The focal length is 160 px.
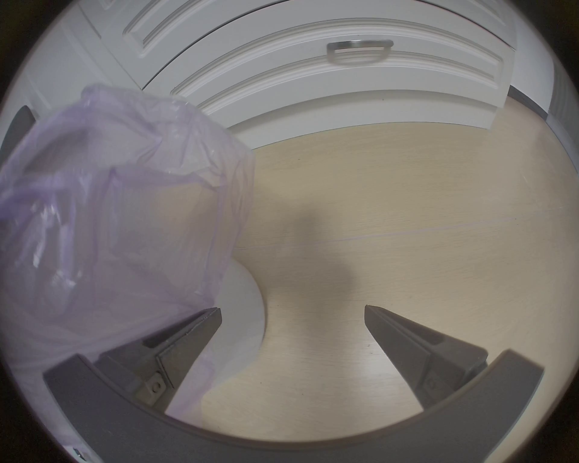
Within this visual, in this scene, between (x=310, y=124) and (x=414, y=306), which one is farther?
(x=310, y=124)

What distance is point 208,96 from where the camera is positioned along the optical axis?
0.217 metres

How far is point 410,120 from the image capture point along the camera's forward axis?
244 millimetres

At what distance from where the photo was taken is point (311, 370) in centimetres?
14.7

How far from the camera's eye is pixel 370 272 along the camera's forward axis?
0.174 m

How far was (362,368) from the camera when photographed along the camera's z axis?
13.1 centimetres

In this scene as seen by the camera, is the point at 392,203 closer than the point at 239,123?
Yes

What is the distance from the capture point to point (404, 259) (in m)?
0.166

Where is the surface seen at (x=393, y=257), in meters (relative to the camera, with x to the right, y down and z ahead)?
(0.129, 0.031, 0.171)

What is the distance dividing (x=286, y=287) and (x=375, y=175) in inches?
8.63

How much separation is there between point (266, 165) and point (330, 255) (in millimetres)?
233

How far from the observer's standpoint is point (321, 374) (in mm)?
141

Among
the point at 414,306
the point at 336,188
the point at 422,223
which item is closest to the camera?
the point at 414,306

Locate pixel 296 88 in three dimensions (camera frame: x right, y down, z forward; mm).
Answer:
(12, -254, 216)

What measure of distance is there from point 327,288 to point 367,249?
7.1cm

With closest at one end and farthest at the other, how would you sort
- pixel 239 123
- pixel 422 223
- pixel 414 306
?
pixel 414 306, pixel 422 223, pixel 239 123

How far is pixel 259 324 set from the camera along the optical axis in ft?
0.591

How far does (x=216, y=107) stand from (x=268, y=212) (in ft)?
0.794

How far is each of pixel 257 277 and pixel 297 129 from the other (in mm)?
309

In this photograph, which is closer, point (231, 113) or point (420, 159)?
point (420, 159)

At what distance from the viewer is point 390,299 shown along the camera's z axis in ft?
0.504

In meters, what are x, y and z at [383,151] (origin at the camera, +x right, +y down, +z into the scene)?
(0.170, -0.146, 0.239)

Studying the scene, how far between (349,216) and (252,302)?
0.564 ft
